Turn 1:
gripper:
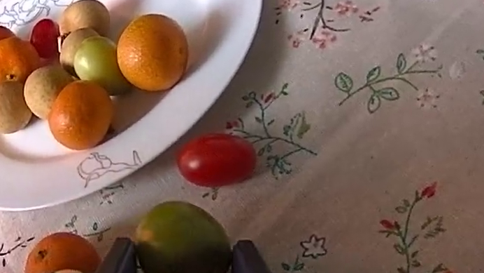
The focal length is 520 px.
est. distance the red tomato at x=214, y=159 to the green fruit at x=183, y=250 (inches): 2.6
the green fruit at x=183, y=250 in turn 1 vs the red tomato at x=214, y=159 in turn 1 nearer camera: green fruit
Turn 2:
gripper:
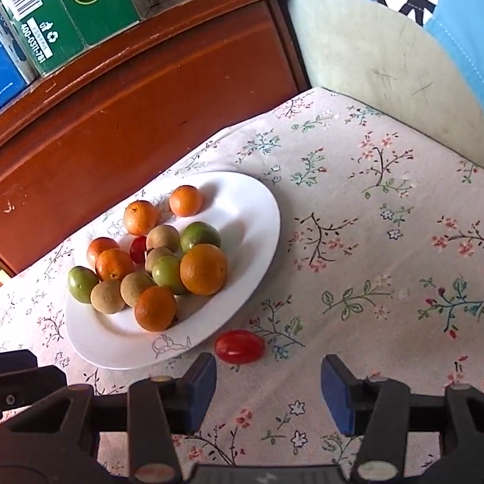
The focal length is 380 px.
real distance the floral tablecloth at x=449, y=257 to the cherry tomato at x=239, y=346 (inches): 5.4
